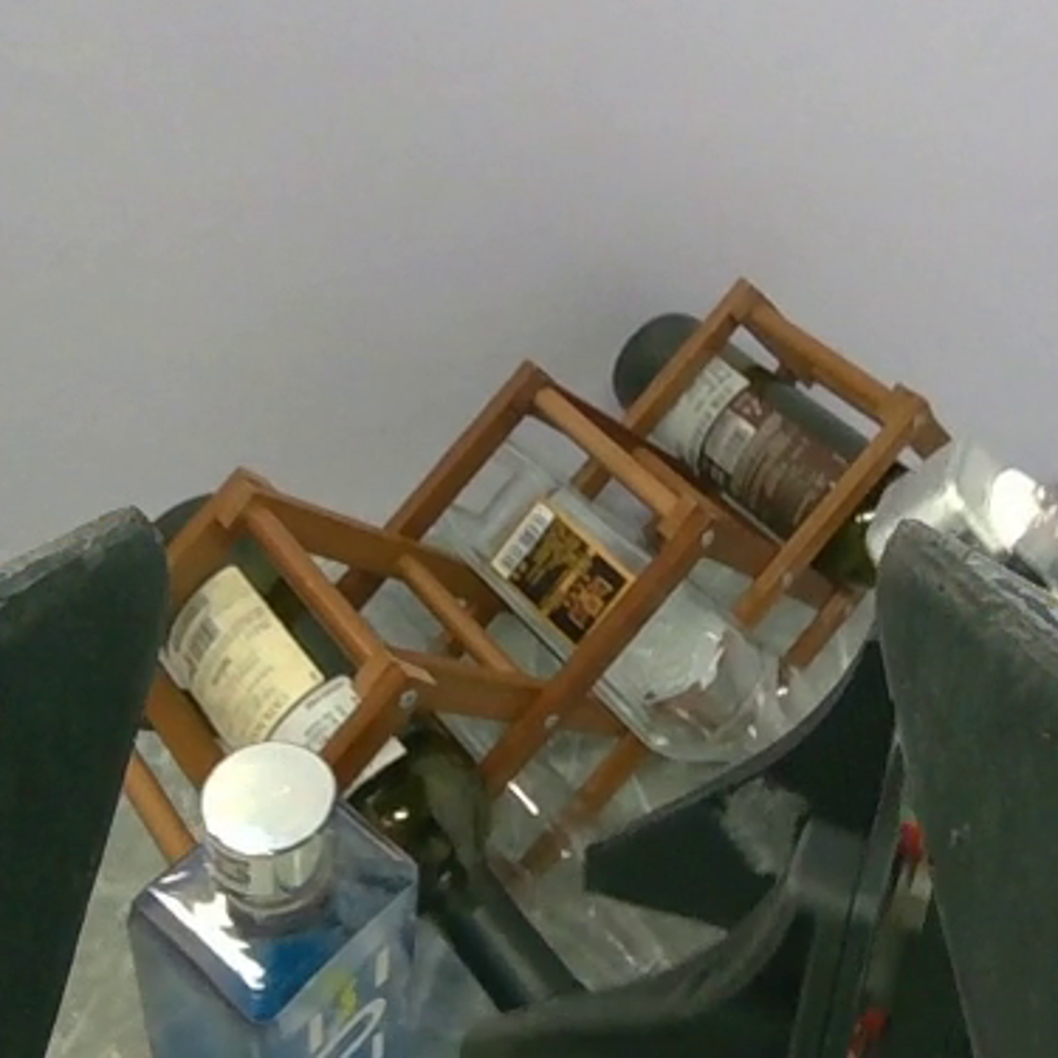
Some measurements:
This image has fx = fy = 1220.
**To push the dark bottle at (260, 664) off the nearer of the photo's left and right edges, which side of it do I poke, left or right?
A: left
B: right**
B

**If the dark bottle at (260, 664) and the blue bottle at (269, 929) were lined up directly in front of the lens without changing how far each is from it, which would be at least partly hidden, the blue bottle at (269, 929) or the dark bottle at (260, 664)?
A: the dark bottle
B: the blue bottle**
A

